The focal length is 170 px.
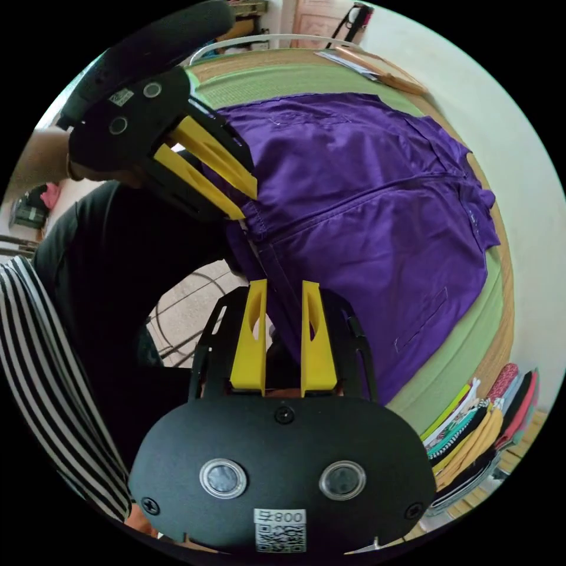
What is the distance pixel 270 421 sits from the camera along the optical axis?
1.68 inches

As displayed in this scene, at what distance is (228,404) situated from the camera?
0.05 meters

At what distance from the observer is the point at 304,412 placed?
4.5 cm

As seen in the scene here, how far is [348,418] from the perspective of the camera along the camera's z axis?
0.04 metres

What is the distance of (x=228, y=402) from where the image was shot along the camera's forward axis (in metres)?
0.05

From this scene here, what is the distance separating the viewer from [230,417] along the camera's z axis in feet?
0.14

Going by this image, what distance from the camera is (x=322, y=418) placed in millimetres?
43

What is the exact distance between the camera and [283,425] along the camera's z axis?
0.136 ft
